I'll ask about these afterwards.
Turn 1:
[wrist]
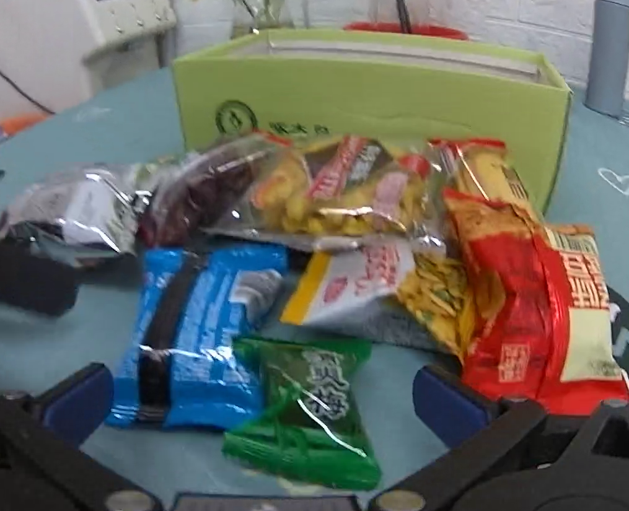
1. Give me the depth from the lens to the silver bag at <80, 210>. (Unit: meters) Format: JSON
{"value_m": 0.219}
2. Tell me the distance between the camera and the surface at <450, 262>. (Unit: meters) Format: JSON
{"value_m": 0.201}
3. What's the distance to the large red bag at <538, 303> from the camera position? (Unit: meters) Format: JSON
{"value_m": 0.163}
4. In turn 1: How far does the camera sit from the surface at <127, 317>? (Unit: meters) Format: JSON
{"value_m": 0.219}
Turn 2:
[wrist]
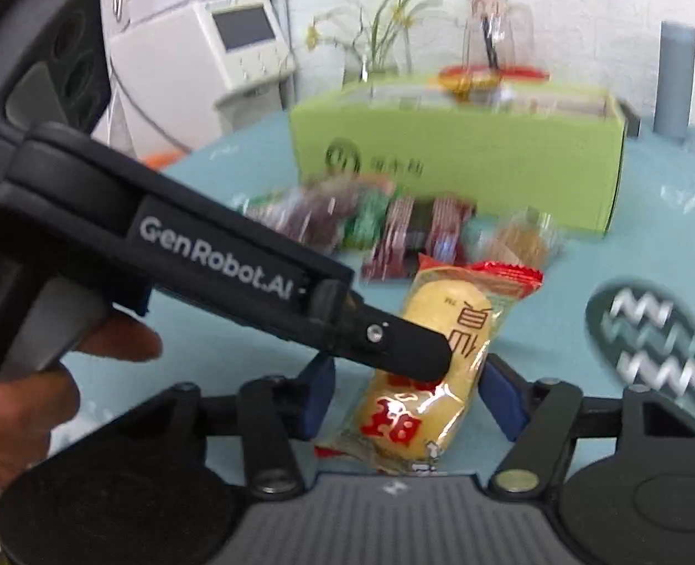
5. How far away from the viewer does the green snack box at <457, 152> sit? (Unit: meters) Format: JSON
{"value_m": 0.293}
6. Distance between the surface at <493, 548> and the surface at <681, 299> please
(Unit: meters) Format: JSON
{"value_m": 0.254}
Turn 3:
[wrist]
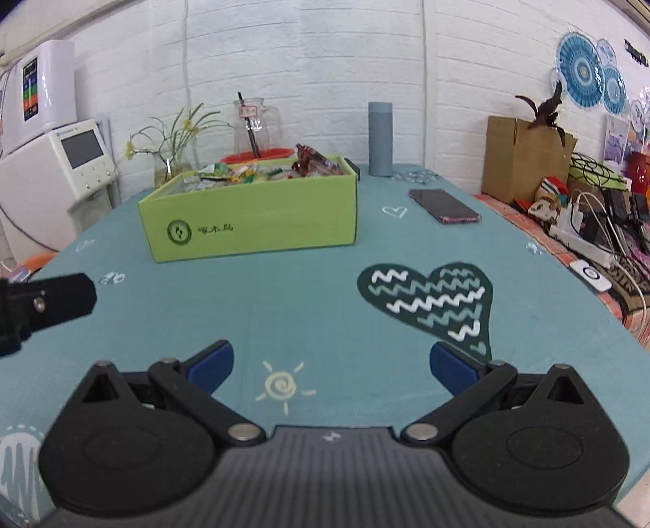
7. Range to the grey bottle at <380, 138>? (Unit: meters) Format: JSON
{"value_m": 0.665}
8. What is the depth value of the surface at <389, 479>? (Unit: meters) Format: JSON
{"value_m": 0.044}
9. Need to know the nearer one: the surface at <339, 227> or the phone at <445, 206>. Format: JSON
{"value": "surface at <339, 227>"}
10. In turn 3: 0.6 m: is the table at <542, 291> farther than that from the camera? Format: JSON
{"value": false}
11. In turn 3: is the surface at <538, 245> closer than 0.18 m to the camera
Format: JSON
{"value": false}
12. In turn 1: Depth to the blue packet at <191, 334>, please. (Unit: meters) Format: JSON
{"value_m": 0.176}
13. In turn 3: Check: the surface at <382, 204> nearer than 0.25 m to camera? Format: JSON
{"value": false}
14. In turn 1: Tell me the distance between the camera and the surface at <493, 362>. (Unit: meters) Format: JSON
{"value_m": 0.165}
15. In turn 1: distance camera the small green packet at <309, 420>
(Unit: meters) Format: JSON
{"value_m": 0.145}
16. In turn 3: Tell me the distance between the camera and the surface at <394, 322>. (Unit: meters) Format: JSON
{"value_m": 0.261}
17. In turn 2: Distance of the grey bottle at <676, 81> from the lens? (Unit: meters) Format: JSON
{"value_m": 0.403}
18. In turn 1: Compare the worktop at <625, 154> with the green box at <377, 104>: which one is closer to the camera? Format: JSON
{"value": "green box"}
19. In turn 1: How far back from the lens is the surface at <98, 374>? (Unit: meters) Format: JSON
{"value_m": 0.108}
